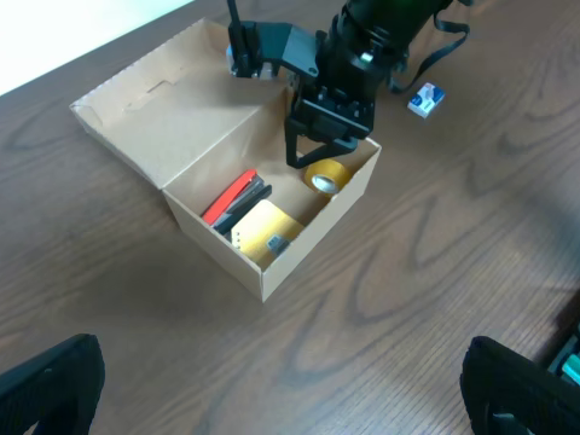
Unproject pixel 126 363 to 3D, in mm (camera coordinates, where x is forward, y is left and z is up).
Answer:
(402, 171, -152)

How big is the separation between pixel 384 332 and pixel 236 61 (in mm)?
312

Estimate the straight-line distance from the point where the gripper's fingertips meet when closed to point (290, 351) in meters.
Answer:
0.338

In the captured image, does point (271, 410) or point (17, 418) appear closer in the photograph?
point (17, 418)

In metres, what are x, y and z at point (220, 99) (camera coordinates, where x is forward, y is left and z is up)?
(0.450, 0.080, 0.136)

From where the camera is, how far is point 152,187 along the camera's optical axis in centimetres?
50.0

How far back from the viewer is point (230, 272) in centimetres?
44.8

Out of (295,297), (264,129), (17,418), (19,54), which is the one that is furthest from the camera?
(19,54)

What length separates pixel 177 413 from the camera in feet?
1.256

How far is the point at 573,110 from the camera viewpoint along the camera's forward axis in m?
0.589

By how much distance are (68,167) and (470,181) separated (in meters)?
0.534

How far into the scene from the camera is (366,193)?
50.8cm

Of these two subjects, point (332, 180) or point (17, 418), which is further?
point (332, 180)

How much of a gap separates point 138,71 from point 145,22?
0.259 m

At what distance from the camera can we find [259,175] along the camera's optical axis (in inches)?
20.26

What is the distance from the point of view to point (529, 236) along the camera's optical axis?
1.606 feet

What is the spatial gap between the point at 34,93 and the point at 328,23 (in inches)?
18.71

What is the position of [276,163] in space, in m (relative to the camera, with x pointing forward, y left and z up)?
(0.523, 0.019, 0.072)

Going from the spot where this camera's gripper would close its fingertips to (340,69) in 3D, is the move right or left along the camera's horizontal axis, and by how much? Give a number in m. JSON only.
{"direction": "right", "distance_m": 0.042}

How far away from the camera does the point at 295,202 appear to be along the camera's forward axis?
49.7cm

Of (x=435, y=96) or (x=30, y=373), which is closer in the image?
(x=30, y=373)

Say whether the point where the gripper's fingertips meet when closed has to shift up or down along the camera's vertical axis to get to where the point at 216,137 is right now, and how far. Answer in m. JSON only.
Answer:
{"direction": "up", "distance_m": 0.120}

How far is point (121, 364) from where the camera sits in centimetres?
40.2

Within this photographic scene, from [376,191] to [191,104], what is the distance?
0.252m

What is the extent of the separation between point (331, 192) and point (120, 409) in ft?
1.097

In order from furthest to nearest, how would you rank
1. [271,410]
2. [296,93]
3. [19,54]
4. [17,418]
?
[19,54]
[271,410]
[296,93]
[17,418]

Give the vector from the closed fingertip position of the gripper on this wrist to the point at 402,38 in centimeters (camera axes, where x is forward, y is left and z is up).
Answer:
(18.4, -8.4, 16.1)
